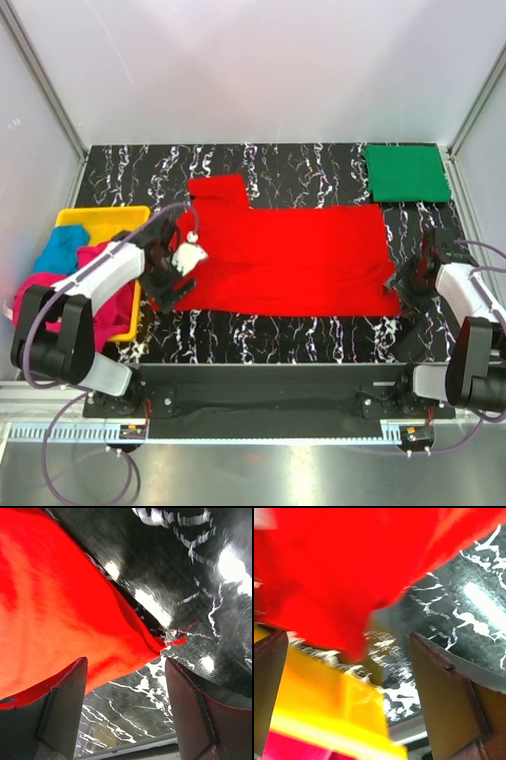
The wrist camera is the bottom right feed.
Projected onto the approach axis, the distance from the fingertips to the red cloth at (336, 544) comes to three centimetres.
